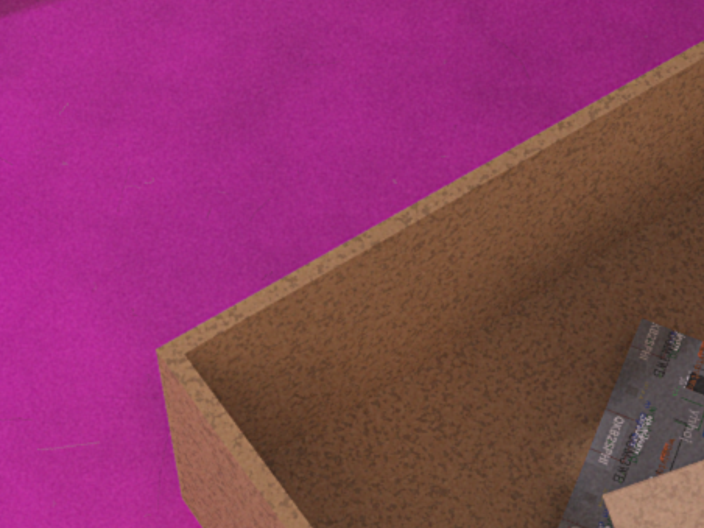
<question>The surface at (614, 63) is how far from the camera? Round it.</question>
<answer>28 inches</answer>
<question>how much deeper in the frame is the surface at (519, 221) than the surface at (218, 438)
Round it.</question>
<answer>4 inches</answer>
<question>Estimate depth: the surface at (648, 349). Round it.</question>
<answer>24 inches</answer>
